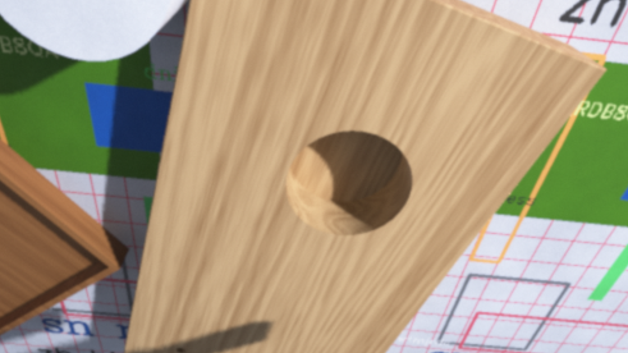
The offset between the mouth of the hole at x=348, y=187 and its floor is 2.3 cm.
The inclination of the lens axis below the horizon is 57°.
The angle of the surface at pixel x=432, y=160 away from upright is 90°.
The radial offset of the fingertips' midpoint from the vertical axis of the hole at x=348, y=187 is 3.9 cm.
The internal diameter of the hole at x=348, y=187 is 4.5 cm.
